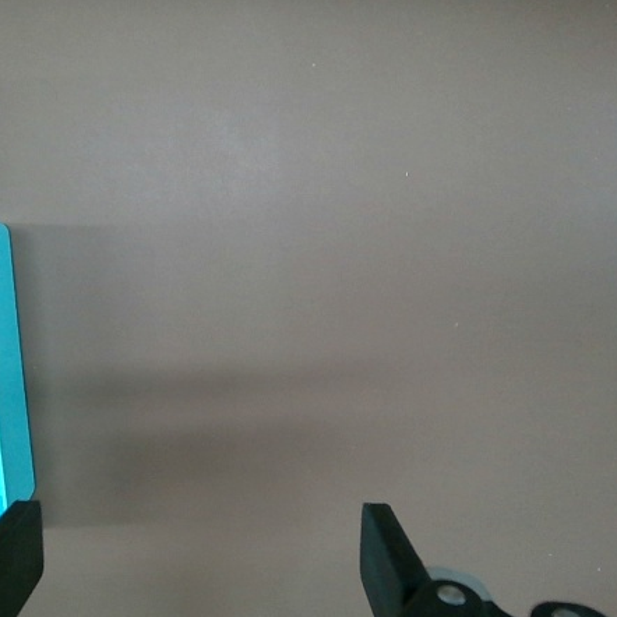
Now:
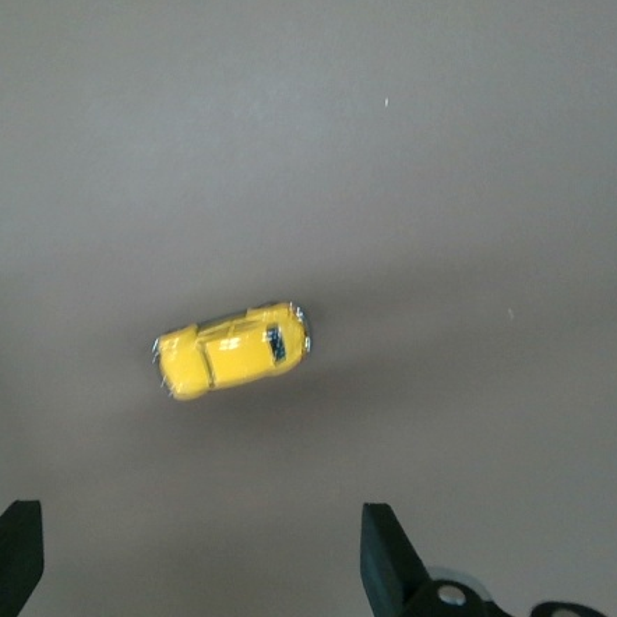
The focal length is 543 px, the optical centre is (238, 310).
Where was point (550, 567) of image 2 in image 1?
[451, 498]
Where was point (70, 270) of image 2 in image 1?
[182, 230]
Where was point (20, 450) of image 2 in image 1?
[111, 349]
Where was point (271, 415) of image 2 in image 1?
[292, 357]
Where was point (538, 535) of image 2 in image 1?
[447, 474]
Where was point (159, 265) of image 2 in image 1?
[242, 241]
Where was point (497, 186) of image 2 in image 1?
[462, 238]
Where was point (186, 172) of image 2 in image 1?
[275, 185]
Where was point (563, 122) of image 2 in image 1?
[506, 208]
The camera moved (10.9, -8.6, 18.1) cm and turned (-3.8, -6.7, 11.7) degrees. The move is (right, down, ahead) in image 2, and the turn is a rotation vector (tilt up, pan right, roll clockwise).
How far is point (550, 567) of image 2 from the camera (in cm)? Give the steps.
Same point in image 1: (451, 498)
Lens distortion: small
Without the rotation = (451, 498) rotated by (3.8, 6.7, -11.7) degrees = (555, 413)
Parallax in y = 413 - 567 = -154 px
Pixels from centre = 413 - 310 = 103 px
Depth = (focal length * move down - pixels from centre * move ahead) / parallax = (543 * (-8.6) - 103 * 18.1) / (-154) = (-4669.8 - 1864.3) / (-154) = -6534.1 / (-154) = 42.4 cm
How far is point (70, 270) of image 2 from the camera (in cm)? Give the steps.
Same point in image 1: (182, 230)
Lens distortion: small
Without the rotation = (182, 230) rotated by (3.8, 6.7, -11.7) degrees = (226, 200)
Parallax in x = 226 - 70 = 156 px
Pixels from centre = 226 - 238 = -12 px
Depth = (focal length * move right - pixels from centre * move ahead) / parallax = (543 * 10.9 - (-12) * 18.1) / 156 = (5918.7 - (-217.2)) / 156 = 6135.9 / 156 = 39.3 cm
